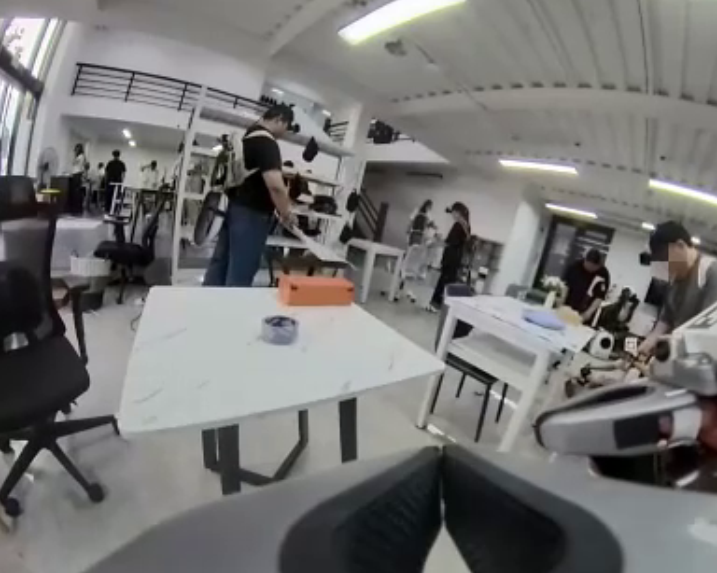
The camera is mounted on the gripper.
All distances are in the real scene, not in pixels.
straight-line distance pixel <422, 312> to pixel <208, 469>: 3.13m
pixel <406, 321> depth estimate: 3.24m
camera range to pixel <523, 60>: 1.90m
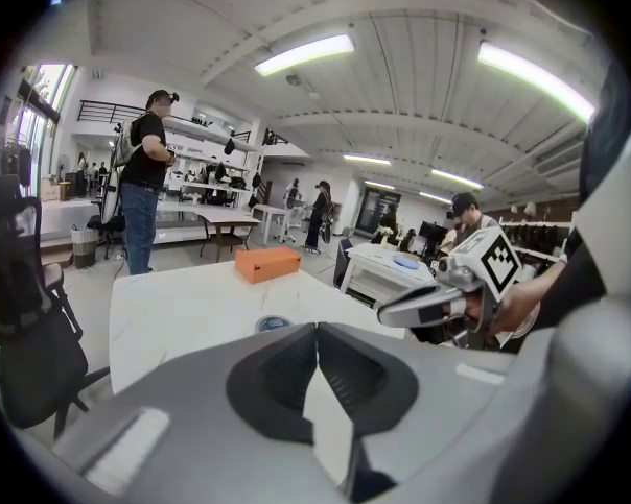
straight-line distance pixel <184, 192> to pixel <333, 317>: 3.32m
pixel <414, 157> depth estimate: 3.09m
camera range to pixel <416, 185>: 4.79m
